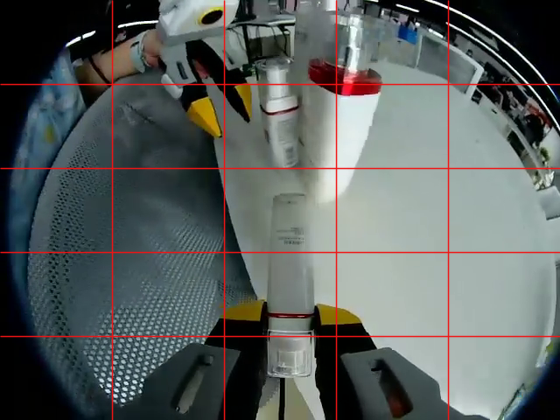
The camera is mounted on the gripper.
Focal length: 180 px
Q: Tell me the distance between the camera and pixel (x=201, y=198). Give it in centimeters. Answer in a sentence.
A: The z-distance from the camera to pixel (x=201, y=198) is 19.1 cm.
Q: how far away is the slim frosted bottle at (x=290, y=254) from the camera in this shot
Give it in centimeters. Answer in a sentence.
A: The slim frosted bottle at (x=290, y=254) has a depth from the camera of 11.2 cm.
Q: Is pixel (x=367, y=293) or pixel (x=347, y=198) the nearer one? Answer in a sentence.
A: Between pixel (x=367, y=293) and pixel (x=347, y=198), the one that comes first in depth is pixel (x=367, y=293).
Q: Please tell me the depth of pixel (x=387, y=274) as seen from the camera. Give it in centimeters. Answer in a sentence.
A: Looking through the camera, pixel (x=387, y=274) is about 15.4 cm away.
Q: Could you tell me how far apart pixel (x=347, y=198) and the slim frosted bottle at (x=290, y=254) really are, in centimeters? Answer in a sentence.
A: The vector from pixel (x=347, y=198) to the slim frosted bottle at (x=290, y=254) has a length of 10.6 cm.
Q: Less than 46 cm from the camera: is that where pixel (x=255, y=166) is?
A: yes
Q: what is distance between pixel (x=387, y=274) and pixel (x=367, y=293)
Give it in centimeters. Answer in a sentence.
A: The distance separating pixel (x=387, y=274) and pixel (x=367, y=293) is roughly 2.7 cm.
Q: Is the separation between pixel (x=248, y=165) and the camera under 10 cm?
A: no
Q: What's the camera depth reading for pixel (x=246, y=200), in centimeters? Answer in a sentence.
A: The scene depth at pixel (x=246, y=200) is 18.8 cm.
